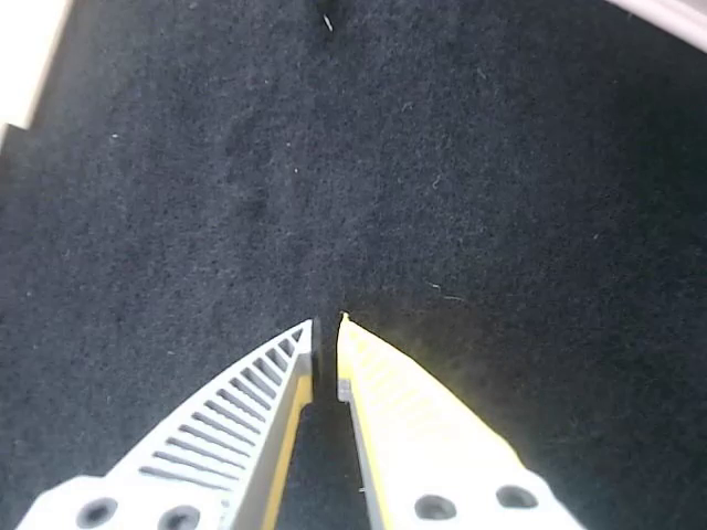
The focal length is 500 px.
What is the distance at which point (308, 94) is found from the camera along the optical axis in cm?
14.5

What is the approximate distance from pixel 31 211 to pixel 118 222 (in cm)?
2.6

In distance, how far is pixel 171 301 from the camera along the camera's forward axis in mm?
141

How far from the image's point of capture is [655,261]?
13.7cm

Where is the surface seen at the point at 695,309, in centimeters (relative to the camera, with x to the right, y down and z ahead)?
(9.5, 1.4, 13.5)

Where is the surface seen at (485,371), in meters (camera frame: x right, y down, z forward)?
(0.039, 0.030, 0.136)

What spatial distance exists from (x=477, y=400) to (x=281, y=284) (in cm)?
6.2

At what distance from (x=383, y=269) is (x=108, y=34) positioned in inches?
4.20

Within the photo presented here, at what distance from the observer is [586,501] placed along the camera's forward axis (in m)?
0.132

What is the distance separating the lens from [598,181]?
0.139 meters

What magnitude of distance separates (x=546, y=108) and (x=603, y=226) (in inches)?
1.44

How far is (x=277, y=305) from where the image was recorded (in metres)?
0.140

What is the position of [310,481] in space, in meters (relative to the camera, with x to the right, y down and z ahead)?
(-0.008, 0.060, 0.137)

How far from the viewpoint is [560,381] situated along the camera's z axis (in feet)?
0.443

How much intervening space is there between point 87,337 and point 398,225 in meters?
0.092

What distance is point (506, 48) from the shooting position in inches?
5.66

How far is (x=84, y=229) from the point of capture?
14.4cm

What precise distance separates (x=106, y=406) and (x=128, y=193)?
6.0 centimetres
